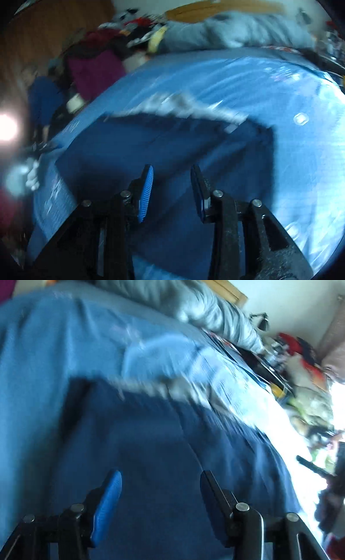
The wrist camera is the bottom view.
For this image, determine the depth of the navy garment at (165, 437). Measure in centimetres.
About 25.1 centimetres
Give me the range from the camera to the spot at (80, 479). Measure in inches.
About 6.2 inches
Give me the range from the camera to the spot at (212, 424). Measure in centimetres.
About 33.3 centimetres
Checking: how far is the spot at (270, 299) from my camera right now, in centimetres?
About 139.3 centimetres
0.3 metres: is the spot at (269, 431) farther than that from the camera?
Yes
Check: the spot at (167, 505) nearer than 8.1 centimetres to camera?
No
